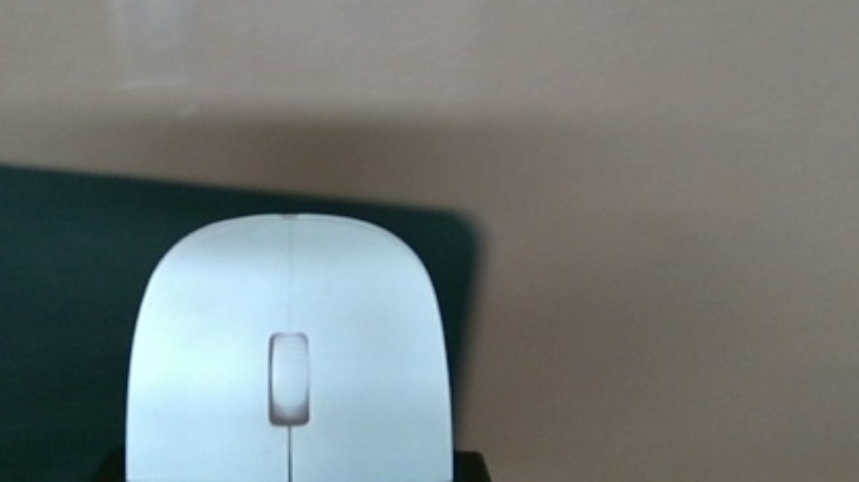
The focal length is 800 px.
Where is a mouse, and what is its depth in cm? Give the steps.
Position in the image: (289, 400)
Endpoints: (126, 443), (452, 443)
Size in pixels = 452 − 126 = 326 px
Physical size ≈ 5.9 cm
Distance = focal length × physical size / size in pixels = 800 × 5.9 / 326 = 14.5 cm
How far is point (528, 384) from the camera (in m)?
0.255
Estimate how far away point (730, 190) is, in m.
0.245
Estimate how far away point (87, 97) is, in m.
0.236
